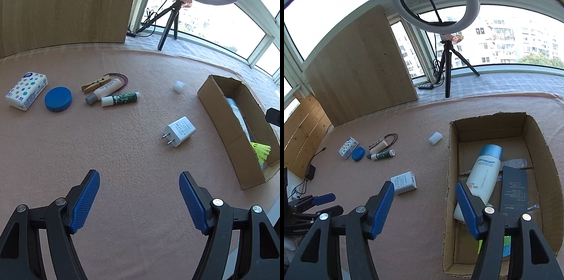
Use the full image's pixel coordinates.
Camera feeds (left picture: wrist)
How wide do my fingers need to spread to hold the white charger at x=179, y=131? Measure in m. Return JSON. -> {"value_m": 0.035}
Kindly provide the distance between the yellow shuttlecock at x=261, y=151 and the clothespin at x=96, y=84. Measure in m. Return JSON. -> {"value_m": 0.359}
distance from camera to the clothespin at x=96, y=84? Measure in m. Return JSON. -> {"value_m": 0.249}
